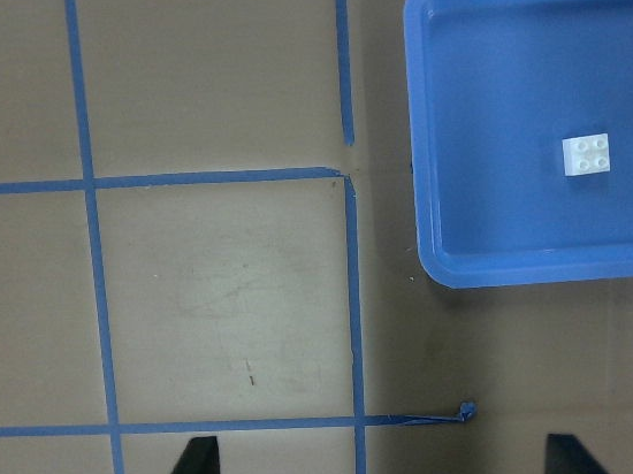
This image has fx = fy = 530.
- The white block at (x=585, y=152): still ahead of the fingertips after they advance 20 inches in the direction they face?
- no
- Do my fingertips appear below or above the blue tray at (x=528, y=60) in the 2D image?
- In the 2D image, the fingertips are below the blue tray at (x=528, y=60).
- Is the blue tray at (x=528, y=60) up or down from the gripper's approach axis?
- Move up.
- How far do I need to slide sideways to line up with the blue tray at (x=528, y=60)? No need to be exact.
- That's 6 inches right.
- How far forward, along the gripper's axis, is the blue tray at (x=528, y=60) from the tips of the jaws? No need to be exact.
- The blue tray at (x=528, y=60) is 13 inches ahead.
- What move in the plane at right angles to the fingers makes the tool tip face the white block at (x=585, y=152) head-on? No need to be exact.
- Correction is 8 inches right and 4 inches up.
